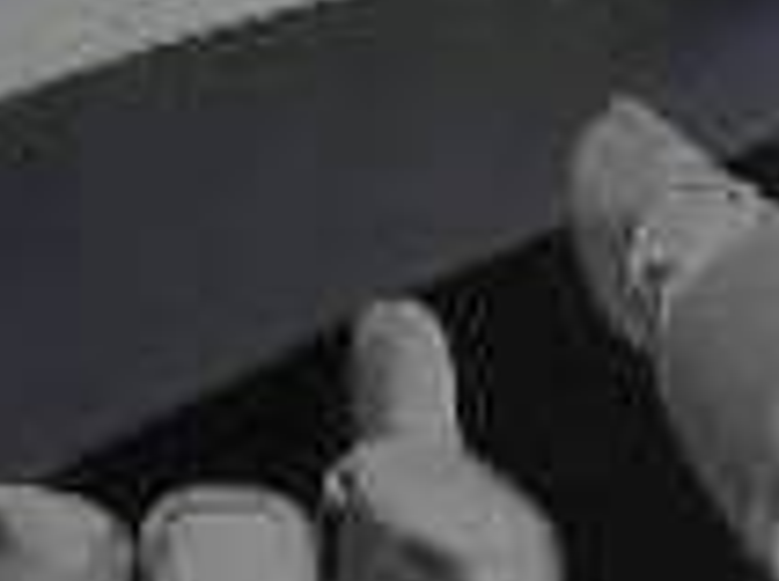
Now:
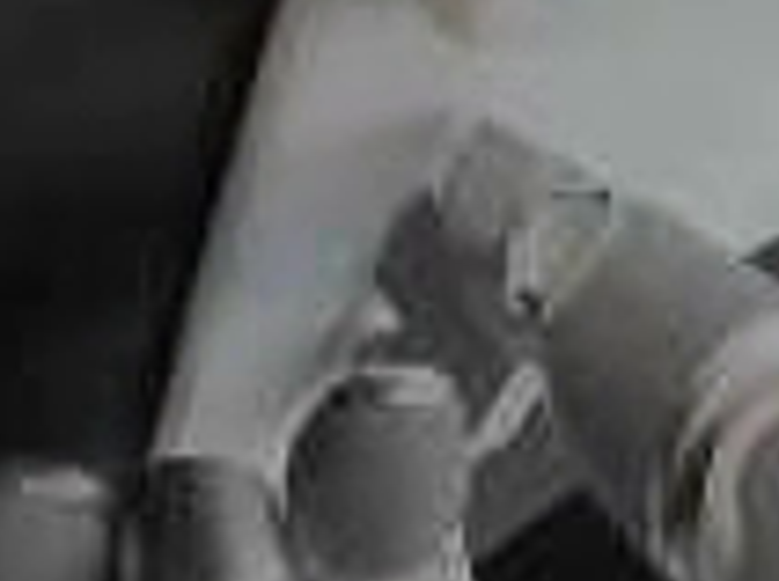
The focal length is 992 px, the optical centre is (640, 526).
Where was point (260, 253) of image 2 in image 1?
out of view
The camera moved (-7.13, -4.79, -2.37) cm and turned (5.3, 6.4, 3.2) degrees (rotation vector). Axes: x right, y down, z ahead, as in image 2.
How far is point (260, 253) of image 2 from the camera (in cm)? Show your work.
Match in image 1: out of view, so can't triangulate
Depth by eye ≈ 11.2 cm
